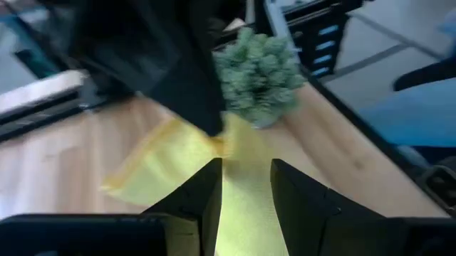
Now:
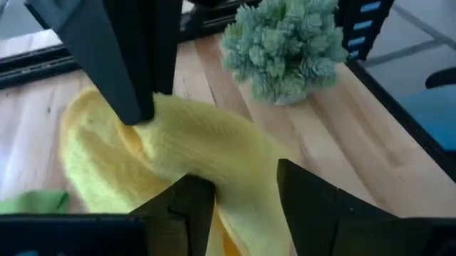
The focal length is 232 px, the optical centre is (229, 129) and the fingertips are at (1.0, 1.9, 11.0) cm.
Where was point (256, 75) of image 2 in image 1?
[230, 107]
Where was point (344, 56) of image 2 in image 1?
[302, 82]
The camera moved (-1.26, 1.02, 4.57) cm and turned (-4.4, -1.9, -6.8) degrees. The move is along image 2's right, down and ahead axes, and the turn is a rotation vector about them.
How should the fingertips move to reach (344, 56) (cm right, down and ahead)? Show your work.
In image 1: (302, 82)
Lens distortion: small
Corrected for the turn = (302, 82) rotated by (4.4, 1.9, 6.8) degrees = (318, 72)
Disparity in x = 318 − 344 = -26 px
Pixels from centre = 318 − 229 = 89 px
Depth = (focal length × move right − pixels from centre × move ahead) / disparity = (232 × (-1.26) − 89 × 4.57) / (-26) = (-292.32 − 406.73) / (-26) = -699.05 / (-26) = 26.9 cm
Right of the camera ≈ 13.5 cm
Down from the camera ≈ -8.6 cm
Offset = (right, down, depth) − fingertips = (13.5, -8.6, 26.9) − (1.0, 1.9, 11.0) = (12.5, -10.5, 15.9) cm
Would the fingertips close on that exact spot? no
